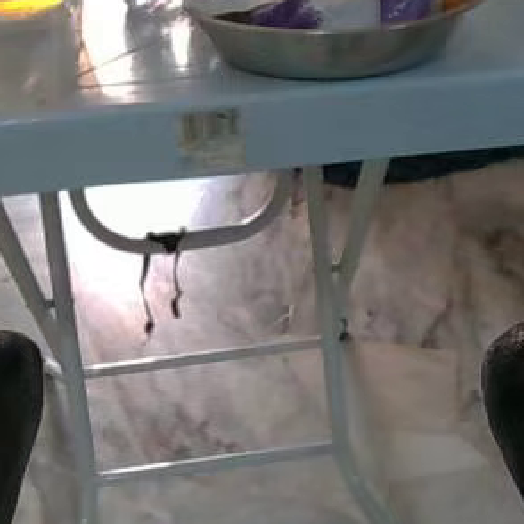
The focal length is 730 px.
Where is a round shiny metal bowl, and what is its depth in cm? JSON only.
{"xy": [278, 52], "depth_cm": 38.3}
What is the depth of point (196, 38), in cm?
47.0
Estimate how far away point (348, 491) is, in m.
1.11
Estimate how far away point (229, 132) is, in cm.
38.8
